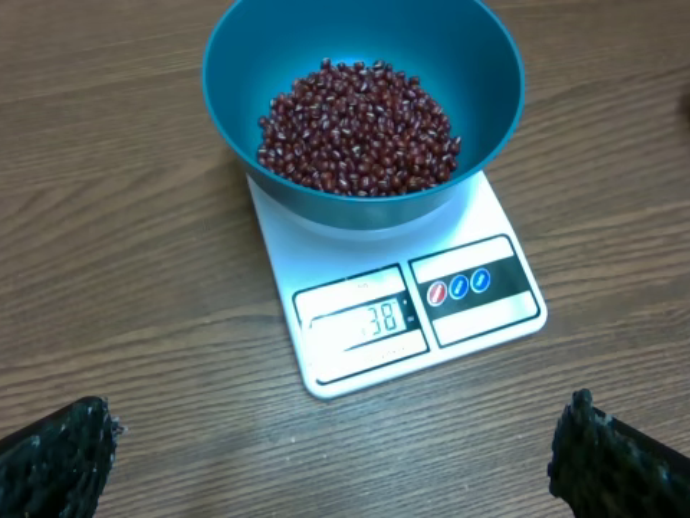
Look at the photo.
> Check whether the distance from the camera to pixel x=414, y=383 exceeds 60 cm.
no
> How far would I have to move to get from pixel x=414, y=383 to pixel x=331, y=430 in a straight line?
about 6 cm
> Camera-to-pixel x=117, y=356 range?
about 28 cm
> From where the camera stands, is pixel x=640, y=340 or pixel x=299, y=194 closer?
pixel x=299, y=194
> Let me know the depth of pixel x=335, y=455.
about 26 cm
